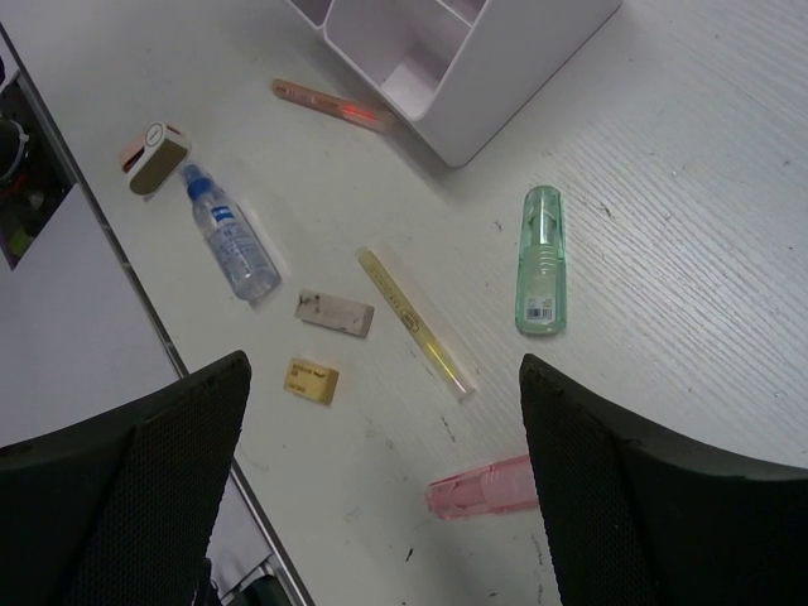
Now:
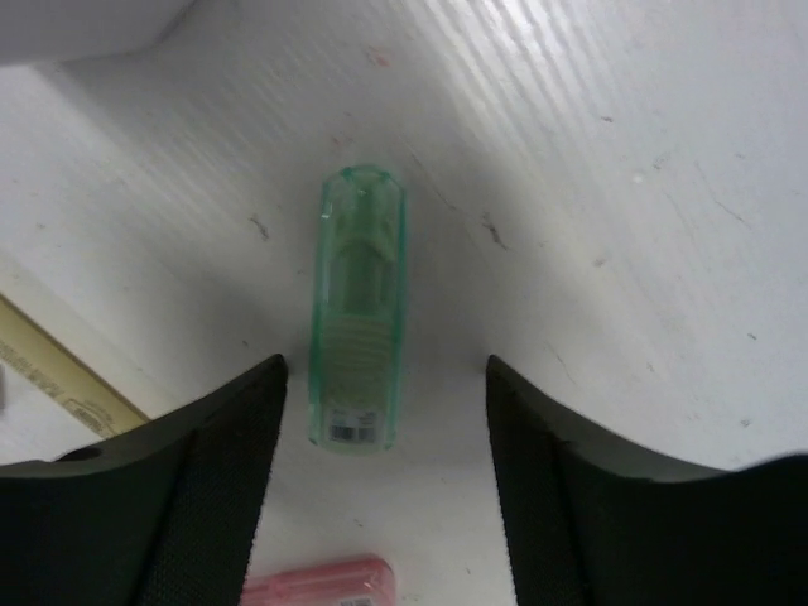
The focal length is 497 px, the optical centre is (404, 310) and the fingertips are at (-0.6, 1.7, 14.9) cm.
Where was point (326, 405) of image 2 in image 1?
[524, 297]
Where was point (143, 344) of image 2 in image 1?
[438, 290]
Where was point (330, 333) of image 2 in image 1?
[527, 256]
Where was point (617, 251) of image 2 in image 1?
[676, 210]
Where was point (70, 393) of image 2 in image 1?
[404, 306]
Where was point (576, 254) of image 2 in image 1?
[653, 214]
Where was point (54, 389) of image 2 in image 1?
[399, 303]
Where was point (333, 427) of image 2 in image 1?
[529, 310]
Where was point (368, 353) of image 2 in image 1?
[547, 265]
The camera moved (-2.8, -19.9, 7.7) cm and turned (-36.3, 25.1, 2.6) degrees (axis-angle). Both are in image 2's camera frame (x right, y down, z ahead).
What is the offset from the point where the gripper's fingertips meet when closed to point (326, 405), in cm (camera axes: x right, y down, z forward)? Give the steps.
Match in image 1: (524, 297)
Lens distortion: small
Without the rotation = (524, 297) rotated by (36.3, -25.1, -2.6) degrees = (286, -81)
Disparity in y = -81 - 405 = -486 px
Pixels from centre = -81 - 310 = -391 px
Depth = (focal length * move down - pixels from centre * move ahead) / disparity = (497 * (-19.9) - (-391) * 7.7) / (-486) = (-9890.3 - (-3010.7)) / (-486) = -6879.6 / (-486) = 14.2 cm
Right of the camera = (x - centre x) * depth / focal length = (326 - 404) * 14.2 / 497 = -2.2 cm
Down from the camera = (y - centre y) * depth / focal length = (405 - 310) * 14.2 / 497 = 2.7 cm
From the fingertips = (right, down, depth) - fingertips = (-2.2, 2.7, 14.2) - (-0.6, 1.7, 14.9) = (-1.6, 1.0, -0.7) cm
Between the fingers? yes
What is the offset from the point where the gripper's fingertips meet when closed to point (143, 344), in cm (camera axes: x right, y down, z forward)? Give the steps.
Match in image 1: (438, 290)
Lens distortion: small
Without the rotation = (438, 290) rotated by (36.3, -25.1, -2.6) degrees = (167, -109)
Disparity in y = -109 - 344 = -453 px
Pixels from centre = -109 - 310 = -419 px
Depth = (focal length * move down - pixels from centre * move ahead) / disparity = (497 * (-19.9) - (-419) * 7.7) / (-453) = (-9890.3 - (-3226.3)) / (-453) = -6664 / (-453) = 14.7 cm
Right of the camera = (x - centre x) * depth / focal length = (143 - 404) * 14.7 / 497 = -7.7 cm
Down from the camera = (y - centre y) * depth / focal length = (344 - 310) * 14.7 / 497 = 1.0 cm
From the fingertips = (right, down, depth) - fingertips = (-7.7, 1.0, 14.7) - (-0.6, 1.7, 14.9) = (-7.1, -0.7, -0.2) cm
Between the fingers? no
